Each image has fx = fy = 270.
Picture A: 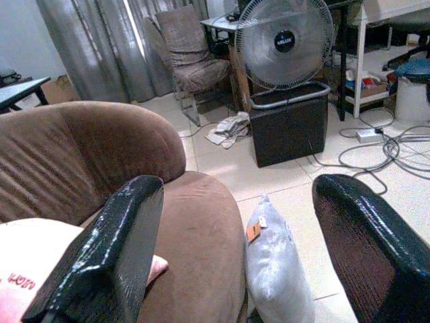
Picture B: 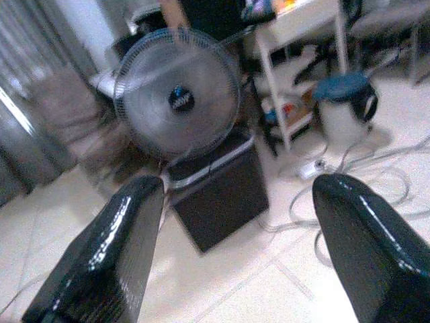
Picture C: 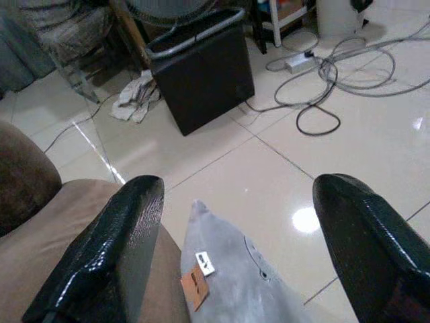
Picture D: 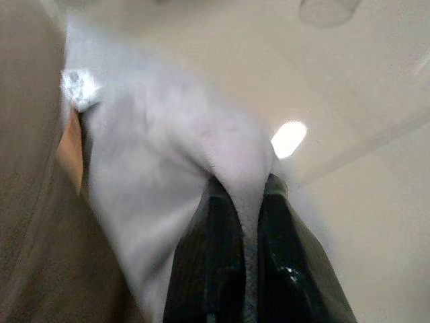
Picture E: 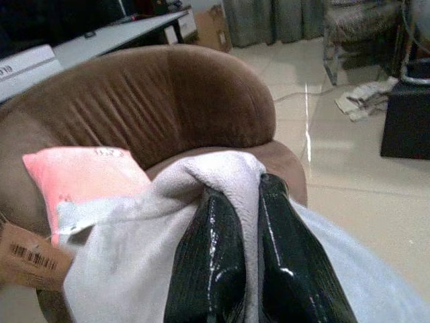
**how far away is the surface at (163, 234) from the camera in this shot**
114 mm

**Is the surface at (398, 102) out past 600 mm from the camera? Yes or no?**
yes

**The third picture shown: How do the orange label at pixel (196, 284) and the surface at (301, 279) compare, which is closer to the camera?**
the orange label at pixel (196, 284)

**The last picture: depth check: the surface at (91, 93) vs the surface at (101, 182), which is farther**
the surface at (91, 93)

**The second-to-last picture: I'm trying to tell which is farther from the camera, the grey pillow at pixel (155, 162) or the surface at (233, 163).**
the grey pillow at pixel (155, 162)

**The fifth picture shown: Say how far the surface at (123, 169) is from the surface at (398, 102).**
980 mm

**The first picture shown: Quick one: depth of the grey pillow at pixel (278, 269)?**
550 mm

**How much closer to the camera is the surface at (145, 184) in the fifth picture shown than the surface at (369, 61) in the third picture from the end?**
454 mm

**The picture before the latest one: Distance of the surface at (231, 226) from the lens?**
65 mm

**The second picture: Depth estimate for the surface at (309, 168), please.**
1231 mm

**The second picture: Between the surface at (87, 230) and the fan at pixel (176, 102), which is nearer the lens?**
the surface at (87, 230)

